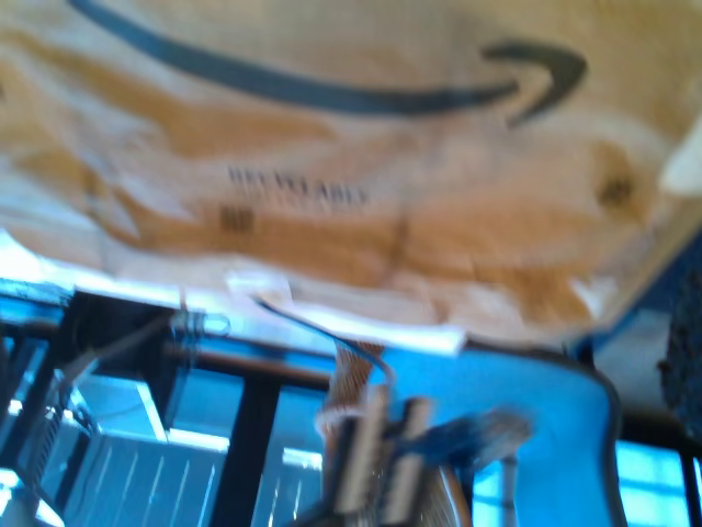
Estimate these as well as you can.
Tell me how far into the scene the spot at 287,378 sits, measured from the camera.
Options: 2.40 meters | 1.22 meters | 1.71 meters
2.40 meters
How far from the spot at 261,410 is the spot at 678,500?
Options: 0.71 meters | 0.33 meters | 1.51 meters | 0.15 meters
1.51 meters
Give the 3D distance separating the spot at 678,469 and the spot at 294,371.
Options: 6.13 meters | 1.43 meters | 2.96 meters
1.43 meters
What's the distance to the spot at 678,469 from the camera position?
Options: 1.63 meters | 2.43 meters
2.43 meters
Give me the depth of the spot at 276,400.
Options: 4.65 meters | 2.38 meters
2.38 meters
